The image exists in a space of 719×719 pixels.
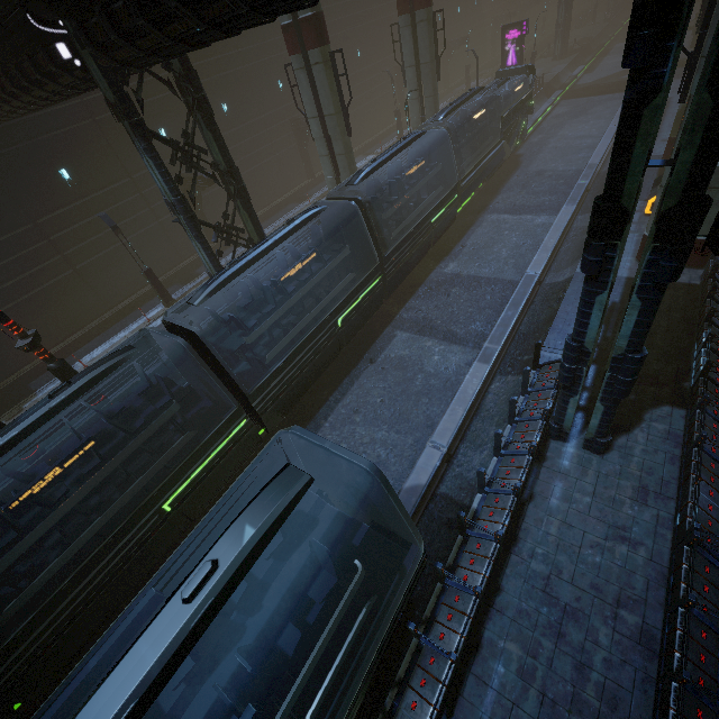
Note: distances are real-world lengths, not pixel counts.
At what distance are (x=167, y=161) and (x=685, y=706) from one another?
31.6 m

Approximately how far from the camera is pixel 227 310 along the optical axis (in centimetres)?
1273

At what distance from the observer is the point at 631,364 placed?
7211 mm

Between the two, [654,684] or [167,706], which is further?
[654,684]

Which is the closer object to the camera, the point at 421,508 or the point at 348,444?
the point at 421,508

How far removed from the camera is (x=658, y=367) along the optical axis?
10961 millimetres

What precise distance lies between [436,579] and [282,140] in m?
33.5

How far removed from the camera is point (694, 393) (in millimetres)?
9625

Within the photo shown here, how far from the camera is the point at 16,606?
7.76 metres

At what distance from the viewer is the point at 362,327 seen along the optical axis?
16.0m

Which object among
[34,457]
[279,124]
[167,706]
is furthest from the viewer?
[279,124]

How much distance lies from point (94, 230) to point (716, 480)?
2939 centimetres

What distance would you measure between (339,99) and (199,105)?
25.4ft

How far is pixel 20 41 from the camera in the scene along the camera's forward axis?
34.1 ft

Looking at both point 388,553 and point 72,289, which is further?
point 72,289

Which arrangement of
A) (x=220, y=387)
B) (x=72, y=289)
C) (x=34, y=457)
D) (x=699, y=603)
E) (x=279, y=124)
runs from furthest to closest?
(x=279, y=124) > (x=72, y=289) > (x=34, y=457) > (x=220, y=387) > (x=699, y=603)

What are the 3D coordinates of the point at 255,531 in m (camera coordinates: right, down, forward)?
(-1.36, 2.26, 4.71)

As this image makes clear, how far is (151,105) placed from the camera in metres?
22.3

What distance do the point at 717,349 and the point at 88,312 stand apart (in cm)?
2999

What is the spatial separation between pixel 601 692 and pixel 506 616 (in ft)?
5.88

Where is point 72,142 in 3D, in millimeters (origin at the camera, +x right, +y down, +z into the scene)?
(-15807, -11971, 19797)

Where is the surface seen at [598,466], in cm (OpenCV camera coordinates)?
(619, 278, 933)

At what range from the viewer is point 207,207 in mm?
26812
